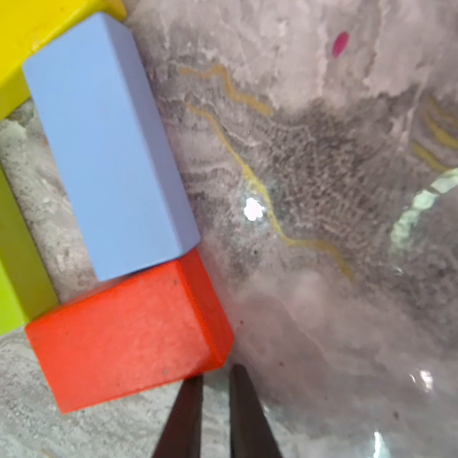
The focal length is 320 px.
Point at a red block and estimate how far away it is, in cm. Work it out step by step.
Pixel: (142, 335)
Endpoints: (110, 288), (152, 387)
Apparent size = sqrt((152 - 110)**2 + (387 - 288)**2) = 108 px
Physical size ~ 2.9 cm
Depth = focal length * physical size / apparent size = 320 * 2.9 / 108 = 8.6 cm
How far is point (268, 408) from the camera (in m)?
0.096
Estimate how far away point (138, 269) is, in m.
0.085
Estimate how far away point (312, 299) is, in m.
0.088
